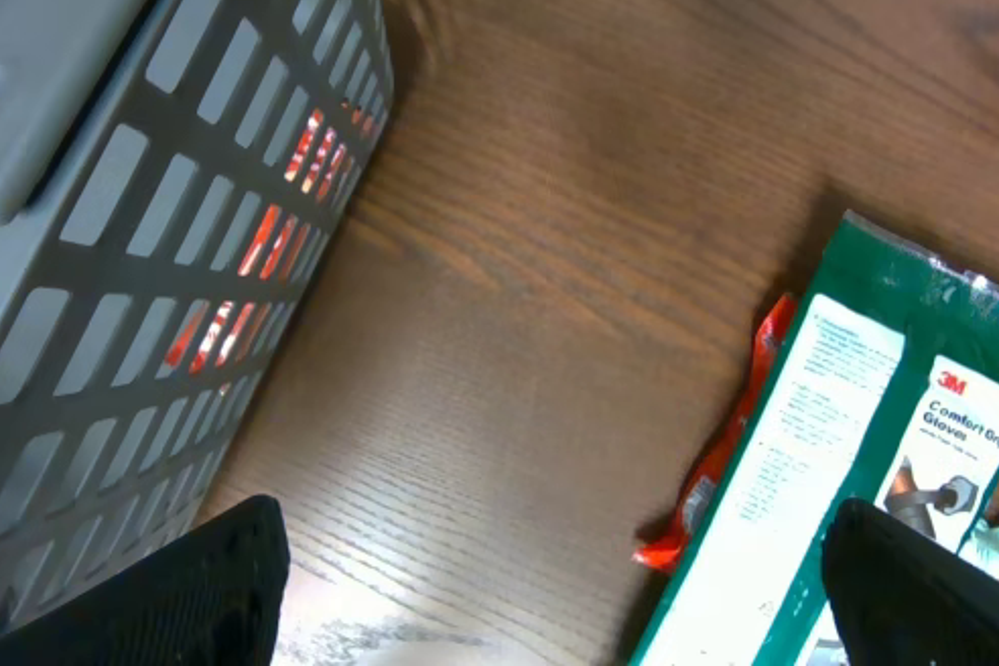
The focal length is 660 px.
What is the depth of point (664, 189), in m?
0.378
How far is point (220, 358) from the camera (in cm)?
24.5
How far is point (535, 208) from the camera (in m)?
0.374
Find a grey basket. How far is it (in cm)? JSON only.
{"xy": [39, 287], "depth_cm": 12.6}
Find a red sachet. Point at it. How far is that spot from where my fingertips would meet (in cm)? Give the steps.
Where the fingertips would meet: pixel (544, 534), depth ~ 9.5 cm
Red sachet: pixel (656, 555), depth ~ 35.7 cm
Ahead = object depth - fingertip depth = 35.7 - 9.5 = 26.2 cm
Right of the fingertips ~ 5.8 cm
Down from the fingertips ~ 10.5 cm
Straight-line distance = sqrt(ahead**2 + right**2 + down**2) = sqrt(26.2**2 + 5.8**2 + 10.5**2) = 28.8 cm
